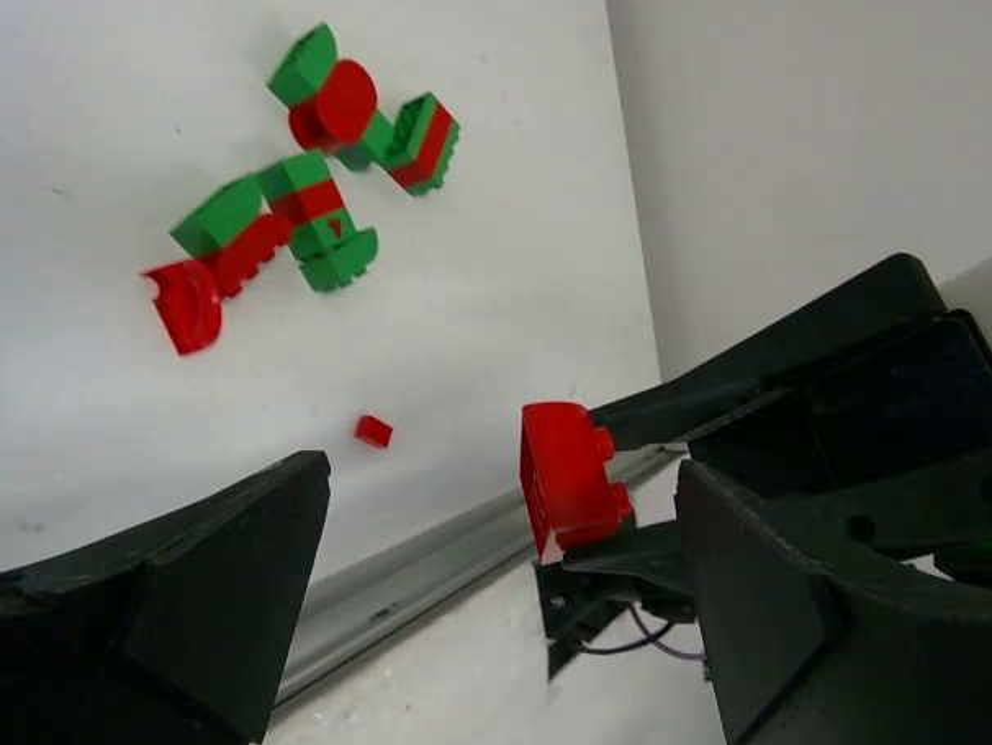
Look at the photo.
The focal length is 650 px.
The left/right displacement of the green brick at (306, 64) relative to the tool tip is 133 mm to the left.
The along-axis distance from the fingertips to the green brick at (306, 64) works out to 331 mm.
